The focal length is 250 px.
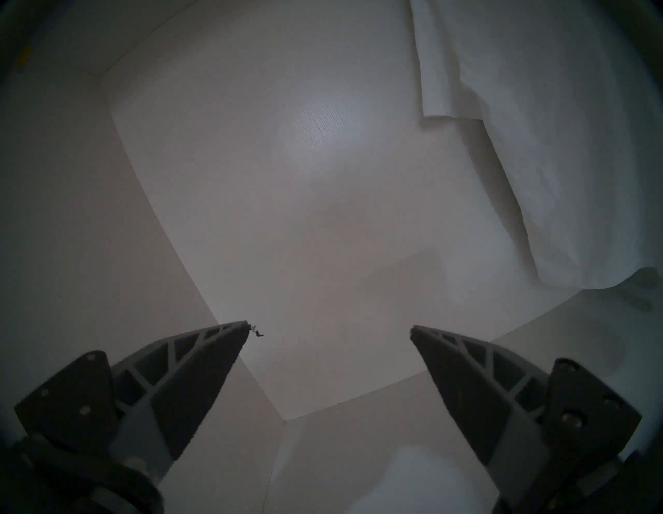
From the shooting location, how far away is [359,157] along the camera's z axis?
1.520ft

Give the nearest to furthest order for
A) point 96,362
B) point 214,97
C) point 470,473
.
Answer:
point 96,362, point 470,473, point 214,97

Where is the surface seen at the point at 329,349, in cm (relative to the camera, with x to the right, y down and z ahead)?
(-0.2, 20.6, 56.4)

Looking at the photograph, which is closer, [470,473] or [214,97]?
[470,473]

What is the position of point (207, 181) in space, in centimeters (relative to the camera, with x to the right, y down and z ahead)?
(-24.8, -15.5, 48.6)

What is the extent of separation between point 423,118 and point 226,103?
37.5 cm

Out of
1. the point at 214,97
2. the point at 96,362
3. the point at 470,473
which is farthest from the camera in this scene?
the point at 214,97

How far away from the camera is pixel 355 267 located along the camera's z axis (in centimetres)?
51.5

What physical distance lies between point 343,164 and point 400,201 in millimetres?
129

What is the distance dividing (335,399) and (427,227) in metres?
0.460

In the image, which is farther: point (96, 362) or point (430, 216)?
point (430, 216)

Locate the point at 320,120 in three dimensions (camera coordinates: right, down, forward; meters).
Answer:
(-0.018, -0.257, 0.450)

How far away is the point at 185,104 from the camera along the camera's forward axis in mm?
450

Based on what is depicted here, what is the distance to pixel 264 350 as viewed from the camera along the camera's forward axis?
1.885 feet

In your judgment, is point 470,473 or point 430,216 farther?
point 430,216

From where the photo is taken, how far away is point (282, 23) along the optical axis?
0.405 meters

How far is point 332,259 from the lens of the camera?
20.19 inches

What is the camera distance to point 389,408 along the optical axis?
0.528 meters

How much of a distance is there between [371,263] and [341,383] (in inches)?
12.07

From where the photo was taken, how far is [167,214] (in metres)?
0.506

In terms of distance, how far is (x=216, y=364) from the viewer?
8.9cm

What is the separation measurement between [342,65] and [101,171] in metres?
0.494

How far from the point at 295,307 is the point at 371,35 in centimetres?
55.9
